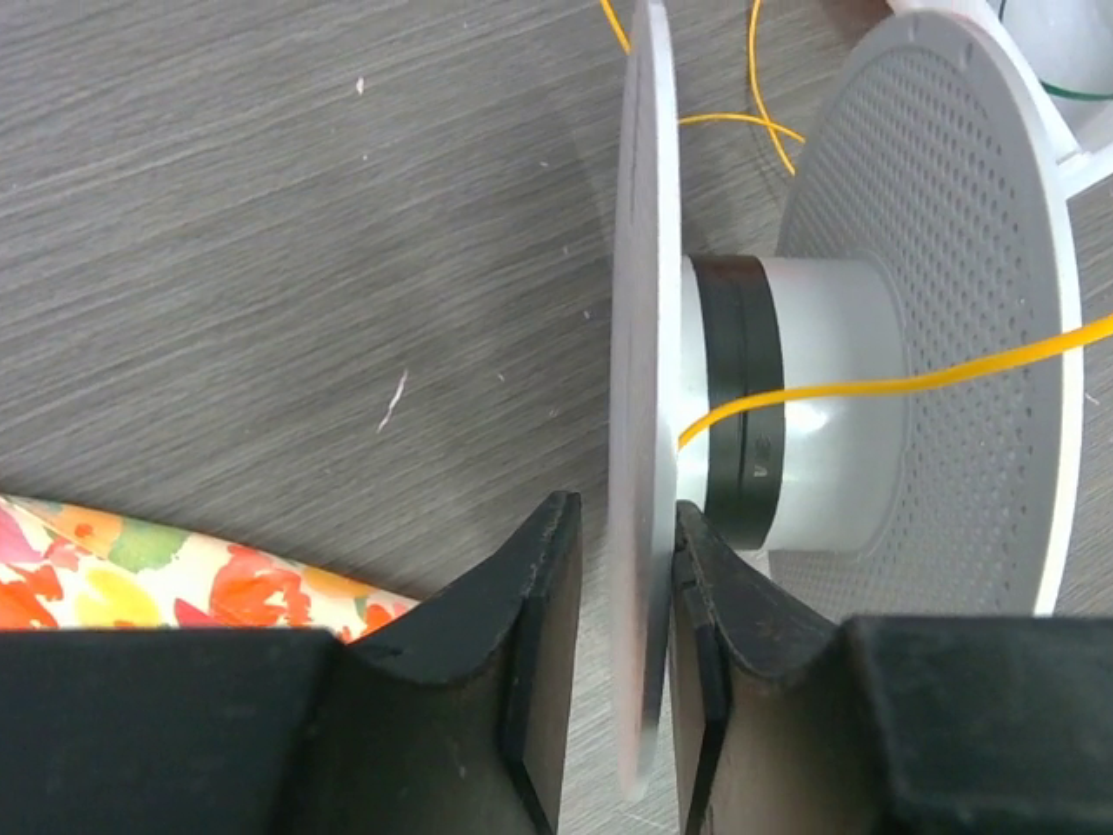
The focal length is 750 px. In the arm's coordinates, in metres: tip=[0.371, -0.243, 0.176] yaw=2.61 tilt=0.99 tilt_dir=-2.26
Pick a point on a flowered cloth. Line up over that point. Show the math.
Flowered cloth: pixel (9, 564)
Spot straight below the gripper: (537, 503)
Error right in the picture: about -0.175 m
Error up in the picture: about -0.020 m
Picture right, in the arm's axes = (cos(yaw), sin(yaw)) = (cos(2.61), sin(2.61)) = (-0.862, 0.507)
Picture up, in the arm's axes = (-sin(yaw), cos(yaw)) = (-0.507, -0.862)
Move = error right * picture right + error up * picture up = -0.175 * (-0.862, 0.507) + (-0.020) * (-0.507, -0.862) = (0.161, -0.071) m
Target = tip + move = (0.371, -0.243) + (0.161, -0.071) = (0.532, -0.314) m
Distance to move = sqrt(0.161^2 + (-0.071)^2) = 0.176 m
Lined up to begin with (within 0.02 m)? 0.176 >= 0.02, so no
